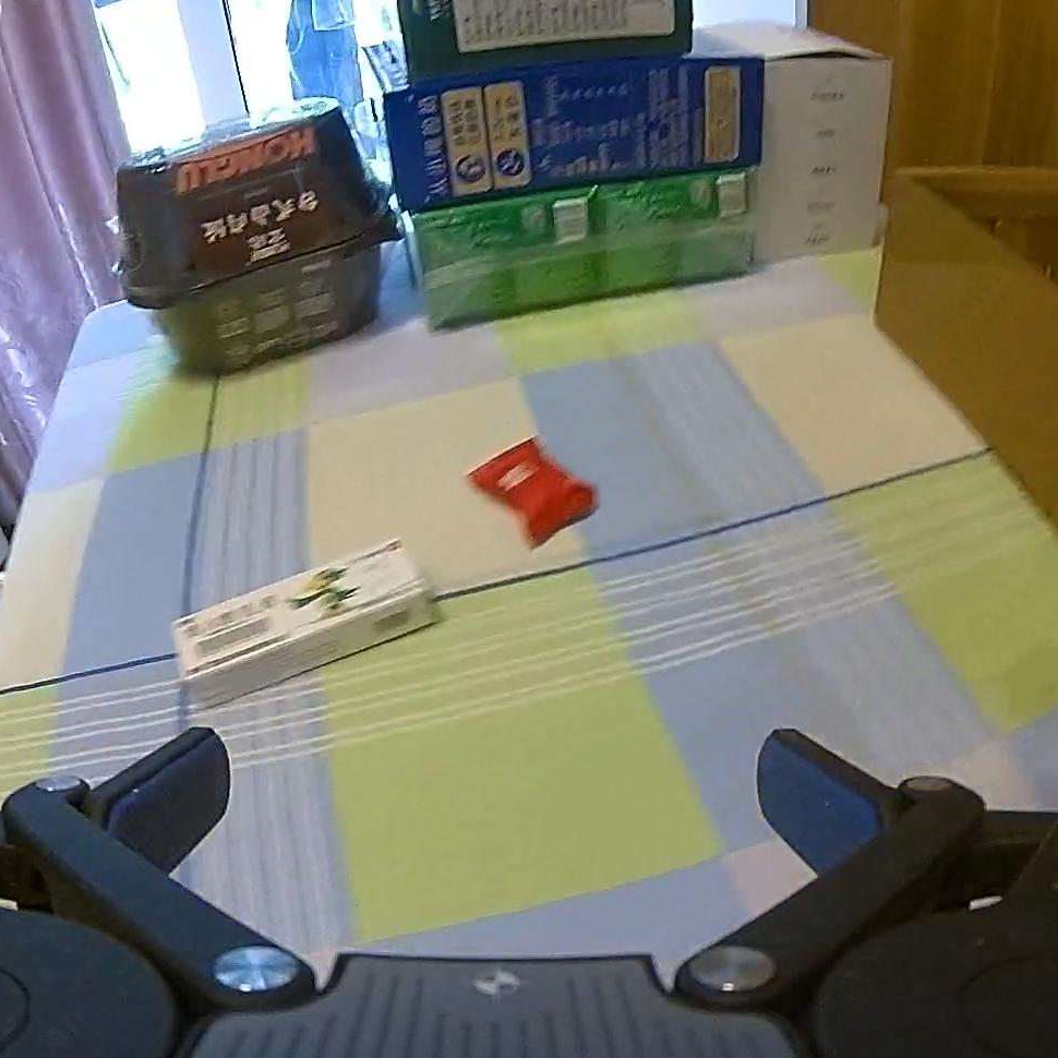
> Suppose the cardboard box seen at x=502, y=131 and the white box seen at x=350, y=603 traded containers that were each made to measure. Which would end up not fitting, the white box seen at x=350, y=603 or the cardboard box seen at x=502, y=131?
the cardboard box
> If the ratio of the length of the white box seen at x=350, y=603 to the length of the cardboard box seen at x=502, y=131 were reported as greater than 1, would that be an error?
yes
